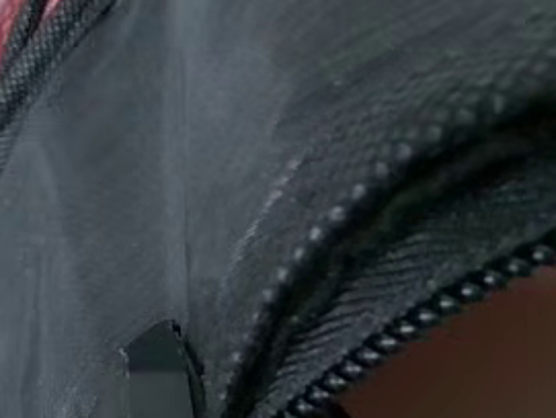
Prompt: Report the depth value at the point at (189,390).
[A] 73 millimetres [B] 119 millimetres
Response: A

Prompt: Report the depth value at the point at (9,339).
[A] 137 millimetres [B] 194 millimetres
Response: A

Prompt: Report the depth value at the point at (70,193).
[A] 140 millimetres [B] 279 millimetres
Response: A

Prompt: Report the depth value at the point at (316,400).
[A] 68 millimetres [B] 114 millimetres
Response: A

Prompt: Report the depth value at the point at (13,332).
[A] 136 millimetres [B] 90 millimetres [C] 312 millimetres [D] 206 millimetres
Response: A

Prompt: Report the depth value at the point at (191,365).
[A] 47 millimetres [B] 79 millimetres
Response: B

